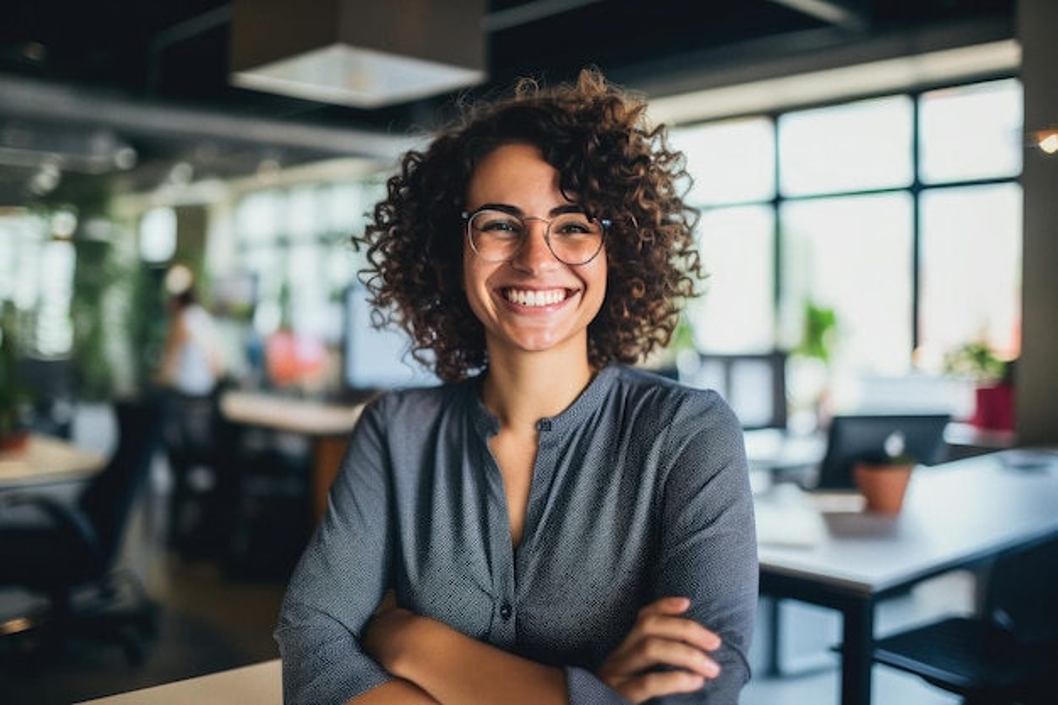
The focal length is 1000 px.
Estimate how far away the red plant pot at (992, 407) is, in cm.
627.7
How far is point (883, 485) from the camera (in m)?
2.955
